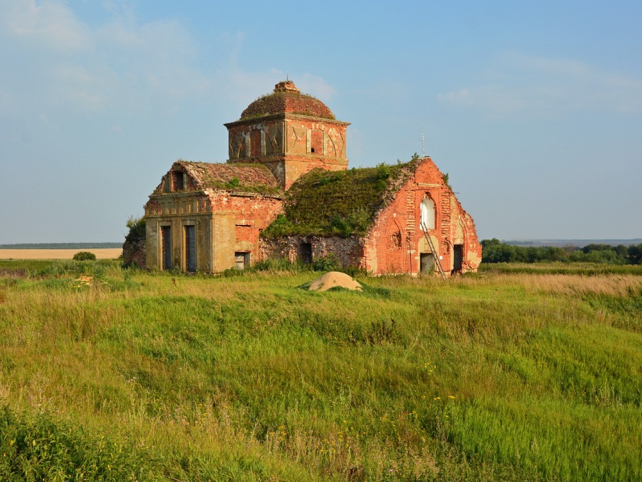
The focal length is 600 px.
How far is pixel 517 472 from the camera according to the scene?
6.26m

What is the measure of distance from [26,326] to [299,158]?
1855 centimetres

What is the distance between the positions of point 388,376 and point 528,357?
3.02 metres

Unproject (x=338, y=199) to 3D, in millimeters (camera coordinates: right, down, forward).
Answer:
(770, -1815, 26259)

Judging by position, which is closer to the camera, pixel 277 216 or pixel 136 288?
pixel 136 288

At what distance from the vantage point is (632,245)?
64.9 metres

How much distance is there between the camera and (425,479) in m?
5.76

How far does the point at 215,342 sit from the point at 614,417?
7.04 meters

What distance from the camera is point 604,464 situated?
657 centimetres

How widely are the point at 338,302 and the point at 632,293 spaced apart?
8.91 metres

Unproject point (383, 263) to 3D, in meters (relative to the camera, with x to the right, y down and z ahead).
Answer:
(2.52, 0.92, 24.25)

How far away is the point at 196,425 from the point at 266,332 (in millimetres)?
5435

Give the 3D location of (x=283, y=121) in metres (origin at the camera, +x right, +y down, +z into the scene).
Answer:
(-1.83, -5.82, 29.06)

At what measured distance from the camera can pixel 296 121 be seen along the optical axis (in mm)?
29371

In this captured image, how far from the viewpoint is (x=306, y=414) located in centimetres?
790

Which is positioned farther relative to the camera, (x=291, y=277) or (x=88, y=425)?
(x=291, y=277)

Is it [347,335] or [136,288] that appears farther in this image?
[136,288]

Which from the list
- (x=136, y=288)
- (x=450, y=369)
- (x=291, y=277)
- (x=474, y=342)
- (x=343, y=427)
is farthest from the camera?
(x=291, y=277)

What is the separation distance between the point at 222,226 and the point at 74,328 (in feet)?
42.5

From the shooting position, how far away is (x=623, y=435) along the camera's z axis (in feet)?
24.1

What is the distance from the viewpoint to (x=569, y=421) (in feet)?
25.3

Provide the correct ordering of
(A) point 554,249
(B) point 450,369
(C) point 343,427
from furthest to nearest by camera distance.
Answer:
(A) point 554,249 > (B) point 450,369 > (C) point 343,427

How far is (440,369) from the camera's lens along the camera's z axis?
986cm
